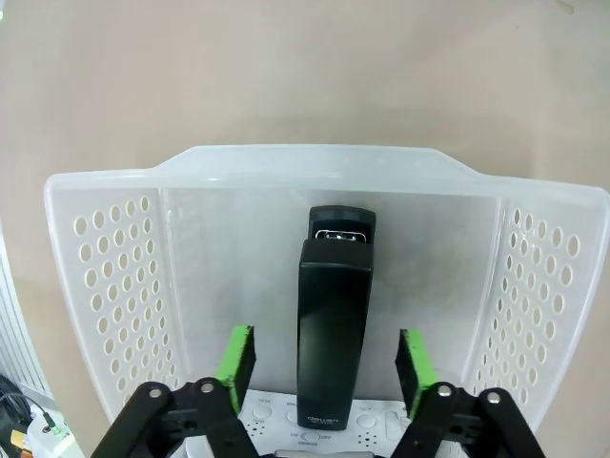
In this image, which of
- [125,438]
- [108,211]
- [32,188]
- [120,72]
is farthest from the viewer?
[32,188]

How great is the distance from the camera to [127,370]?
160mm

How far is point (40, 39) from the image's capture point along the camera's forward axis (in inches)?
6.75

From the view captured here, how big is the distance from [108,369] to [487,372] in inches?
8.14

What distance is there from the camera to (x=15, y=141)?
0.196 meters

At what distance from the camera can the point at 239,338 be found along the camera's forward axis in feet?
0.425

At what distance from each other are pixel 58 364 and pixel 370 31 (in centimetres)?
36.1

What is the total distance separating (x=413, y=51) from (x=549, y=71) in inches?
3.18

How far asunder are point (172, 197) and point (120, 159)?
0.145ft

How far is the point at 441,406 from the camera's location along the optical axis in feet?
0.292

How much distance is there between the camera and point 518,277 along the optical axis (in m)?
0.149

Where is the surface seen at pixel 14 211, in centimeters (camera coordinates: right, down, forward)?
(-24.0, -2.1, 21.3)

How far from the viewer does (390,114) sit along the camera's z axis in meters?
0.163

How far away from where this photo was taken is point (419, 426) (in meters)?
0.082

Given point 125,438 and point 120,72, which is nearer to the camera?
point 125,438

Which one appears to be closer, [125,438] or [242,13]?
[125,438]

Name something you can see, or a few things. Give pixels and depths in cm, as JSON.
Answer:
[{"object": "stapler", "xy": [334, 315], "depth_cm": 14.5}]

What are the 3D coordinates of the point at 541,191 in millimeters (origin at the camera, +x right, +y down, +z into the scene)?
(76, -14, 93)
